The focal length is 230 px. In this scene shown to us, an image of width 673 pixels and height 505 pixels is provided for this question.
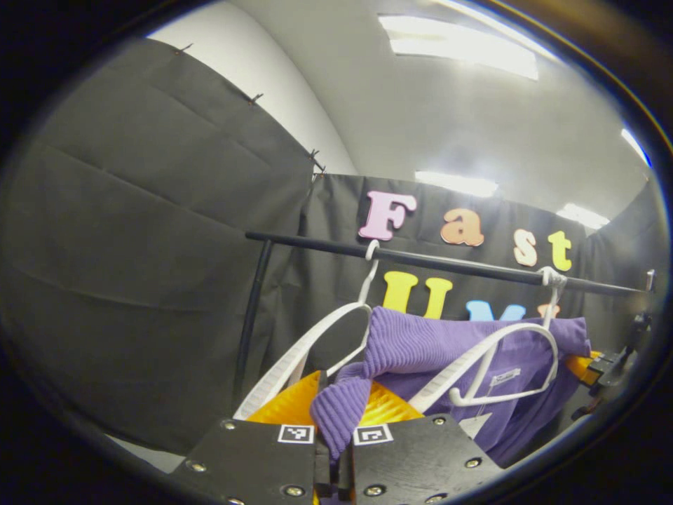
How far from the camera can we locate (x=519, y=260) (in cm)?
92.9

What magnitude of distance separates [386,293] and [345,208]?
590mm

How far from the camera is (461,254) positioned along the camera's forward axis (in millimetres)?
1031

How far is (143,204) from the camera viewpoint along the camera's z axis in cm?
47.3

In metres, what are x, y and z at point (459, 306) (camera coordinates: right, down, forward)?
(0.600, 0.294, 0.941)

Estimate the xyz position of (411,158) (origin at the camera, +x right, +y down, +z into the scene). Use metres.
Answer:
(1.088, -1.532, 2.850)

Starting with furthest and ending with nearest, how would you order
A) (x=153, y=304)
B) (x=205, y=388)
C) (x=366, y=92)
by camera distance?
(x=366, y=92)
(x=205, y=388)
(x=153, y=304)

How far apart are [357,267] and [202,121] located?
3.374 ft

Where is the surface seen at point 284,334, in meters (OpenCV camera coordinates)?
(-0.231, 0.421, 0.935)

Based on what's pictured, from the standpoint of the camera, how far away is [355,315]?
0.975 metres

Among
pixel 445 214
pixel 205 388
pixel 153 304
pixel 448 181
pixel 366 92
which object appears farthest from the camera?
pixel 448 181

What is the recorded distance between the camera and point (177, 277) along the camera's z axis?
612 mm

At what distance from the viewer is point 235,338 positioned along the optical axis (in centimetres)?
84.3

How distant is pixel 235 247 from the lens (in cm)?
86.2

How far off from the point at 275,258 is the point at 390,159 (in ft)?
9.028

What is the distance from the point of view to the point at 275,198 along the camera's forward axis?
3.543 feet

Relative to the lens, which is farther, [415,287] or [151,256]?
[415,287]

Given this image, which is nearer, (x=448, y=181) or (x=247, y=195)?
(x=247, y=195)

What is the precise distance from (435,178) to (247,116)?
3002mm

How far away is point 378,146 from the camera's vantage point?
273.1cm

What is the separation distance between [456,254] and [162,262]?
127.0 centimetres

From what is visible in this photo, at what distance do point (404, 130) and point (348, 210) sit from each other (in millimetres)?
1891

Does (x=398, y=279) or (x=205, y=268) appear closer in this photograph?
(x=205, y=268)
